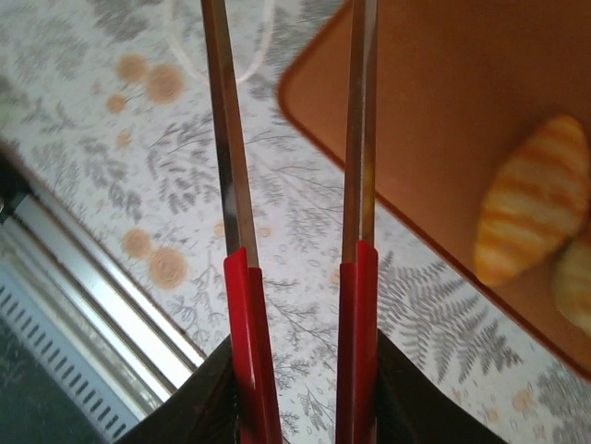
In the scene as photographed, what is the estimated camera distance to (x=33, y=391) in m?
0.355

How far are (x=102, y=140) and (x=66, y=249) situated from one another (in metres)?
0.115

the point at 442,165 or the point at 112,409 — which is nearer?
the point at 442,165

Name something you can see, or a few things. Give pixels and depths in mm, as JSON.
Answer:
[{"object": "striped golden croissant", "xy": [534, 202], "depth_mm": 253}, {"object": "flowered cloth", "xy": [111, 185], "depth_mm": 358}]

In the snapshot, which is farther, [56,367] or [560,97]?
[56,367]

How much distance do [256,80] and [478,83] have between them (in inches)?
7.76

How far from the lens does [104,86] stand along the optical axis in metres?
0.363

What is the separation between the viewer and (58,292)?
35.7cm

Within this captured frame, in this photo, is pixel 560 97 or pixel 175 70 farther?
pixel 175 70

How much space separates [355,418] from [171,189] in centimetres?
31.4

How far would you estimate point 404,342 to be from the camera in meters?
0.310

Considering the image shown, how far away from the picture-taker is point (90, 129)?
363mm

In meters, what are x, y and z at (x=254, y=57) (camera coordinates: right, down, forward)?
(-0.040, -0.159, 0.339)

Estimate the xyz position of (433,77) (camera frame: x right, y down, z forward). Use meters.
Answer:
(0.118, -0.128, 0.309)

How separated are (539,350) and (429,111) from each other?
21.9cm

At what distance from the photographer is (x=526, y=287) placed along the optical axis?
0.961ft

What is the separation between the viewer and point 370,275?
0.273ft

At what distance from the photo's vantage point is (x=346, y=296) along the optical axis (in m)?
0.082
